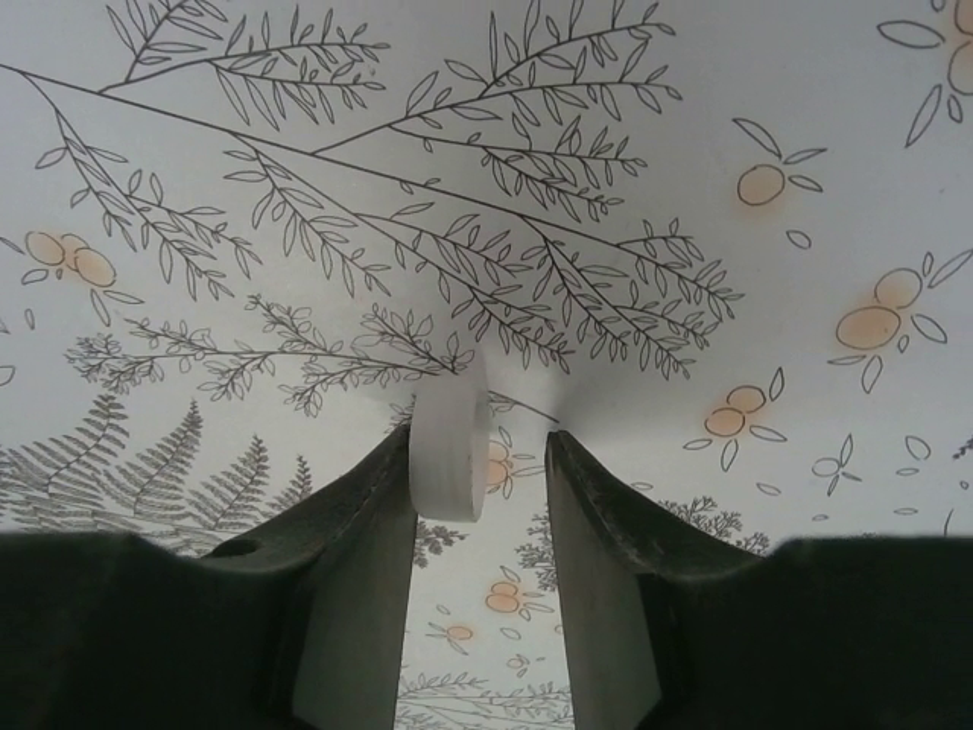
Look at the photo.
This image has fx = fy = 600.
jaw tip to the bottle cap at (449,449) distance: 2 centimeters
